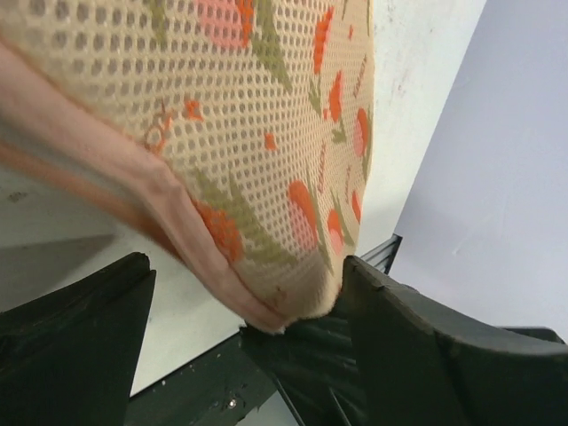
The spot at column 421, row 403 appears at a camera distance of 79 millimetres.
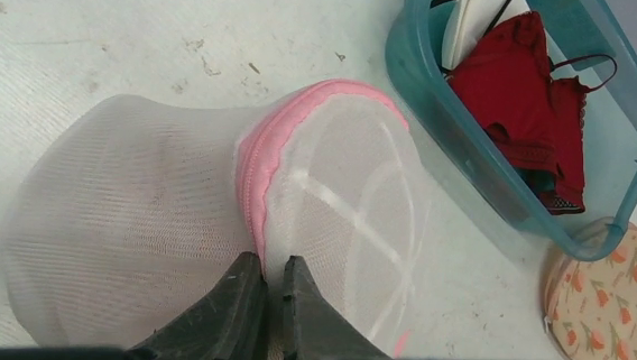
The spot at column 206, row 271 appears at a camera distance of 154 millimetres.
